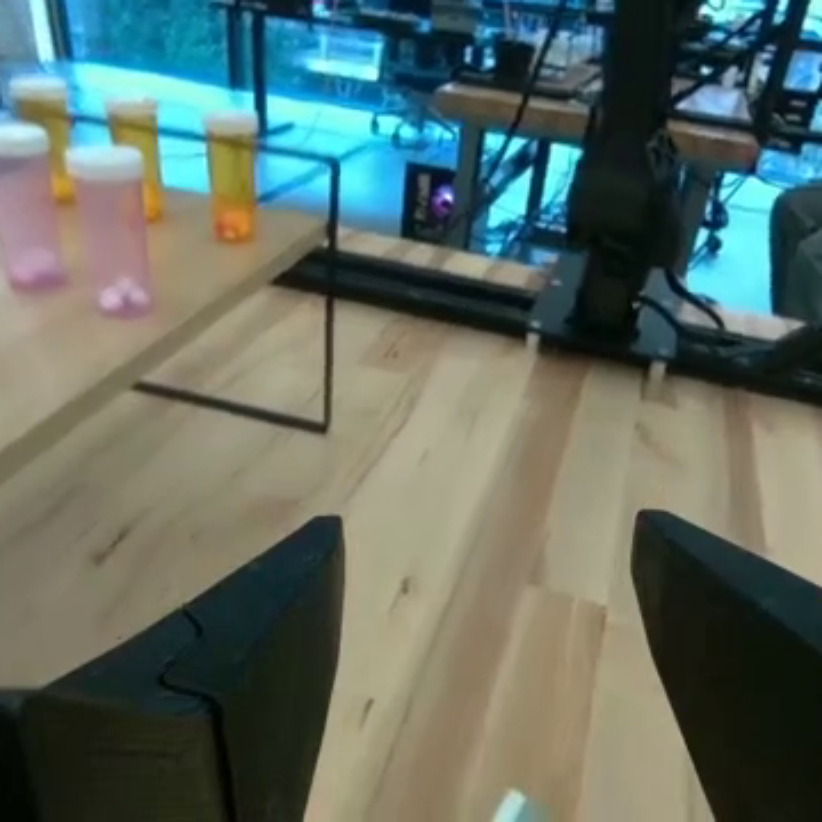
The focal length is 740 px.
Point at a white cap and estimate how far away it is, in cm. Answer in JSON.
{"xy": [110, 163], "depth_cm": 26.5}
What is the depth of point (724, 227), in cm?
330.9
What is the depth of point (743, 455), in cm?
53.0
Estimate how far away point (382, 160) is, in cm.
384.8
